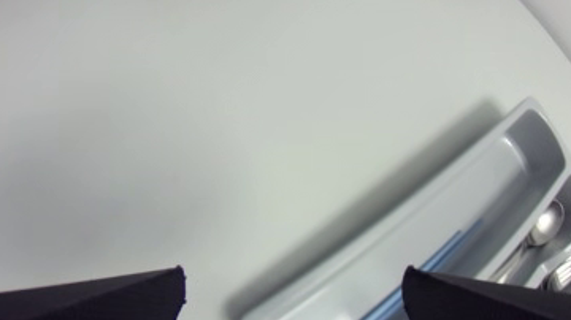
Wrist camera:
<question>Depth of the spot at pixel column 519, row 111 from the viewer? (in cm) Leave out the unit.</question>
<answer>30.0</answer>
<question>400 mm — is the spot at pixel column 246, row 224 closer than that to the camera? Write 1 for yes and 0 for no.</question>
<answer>1</answer>
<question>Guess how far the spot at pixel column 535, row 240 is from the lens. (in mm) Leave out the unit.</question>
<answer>305</answer>
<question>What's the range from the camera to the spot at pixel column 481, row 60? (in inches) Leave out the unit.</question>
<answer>15.5</answer>
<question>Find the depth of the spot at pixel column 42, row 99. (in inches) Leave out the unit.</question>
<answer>10.9</answer>
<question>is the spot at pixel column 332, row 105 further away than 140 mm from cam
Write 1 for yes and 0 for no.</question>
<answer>1</answer>
